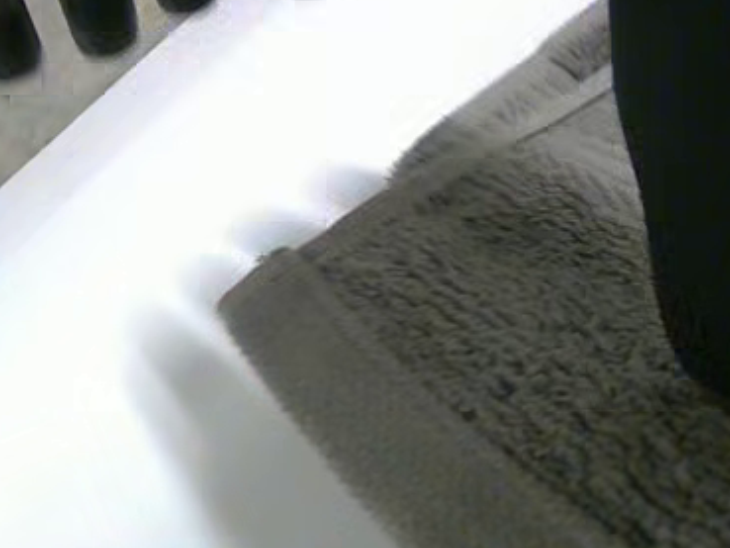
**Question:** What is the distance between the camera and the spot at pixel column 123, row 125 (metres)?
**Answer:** 0.482 m

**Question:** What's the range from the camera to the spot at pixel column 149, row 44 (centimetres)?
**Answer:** 55.8 cm

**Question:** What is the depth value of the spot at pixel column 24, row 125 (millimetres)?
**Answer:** 533 mm

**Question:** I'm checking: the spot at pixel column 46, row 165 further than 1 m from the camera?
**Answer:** no

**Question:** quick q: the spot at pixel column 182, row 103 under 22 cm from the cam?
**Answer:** no

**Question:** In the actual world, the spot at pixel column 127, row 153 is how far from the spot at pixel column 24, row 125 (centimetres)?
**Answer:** 14.0 cm

